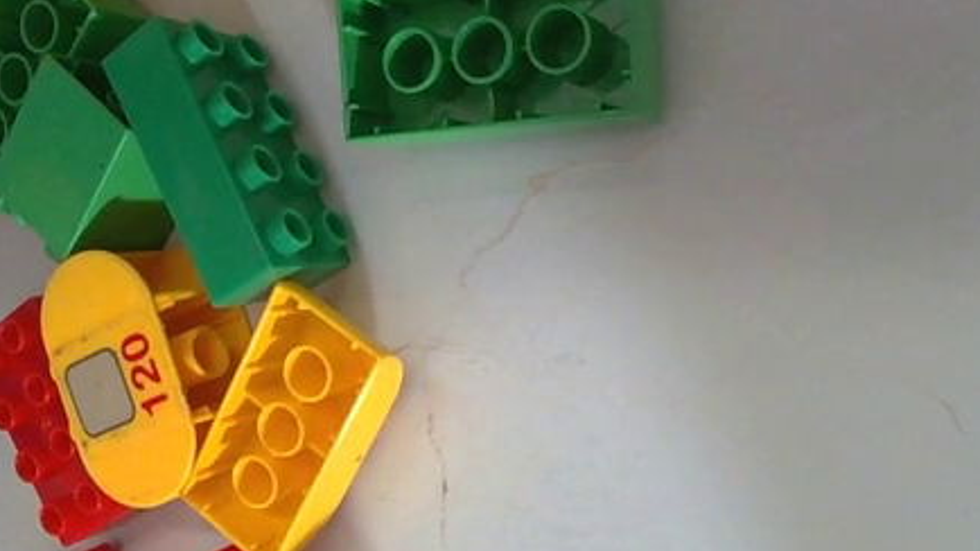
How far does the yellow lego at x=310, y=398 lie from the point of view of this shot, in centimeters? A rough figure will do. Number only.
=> 20
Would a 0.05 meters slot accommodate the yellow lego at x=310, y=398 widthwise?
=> Yes
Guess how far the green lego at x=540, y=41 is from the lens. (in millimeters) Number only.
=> 172
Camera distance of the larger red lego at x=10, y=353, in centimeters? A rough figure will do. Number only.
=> 24
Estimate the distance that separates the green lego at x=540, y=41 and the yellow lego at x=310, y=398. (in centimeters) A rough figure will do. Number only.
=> 9
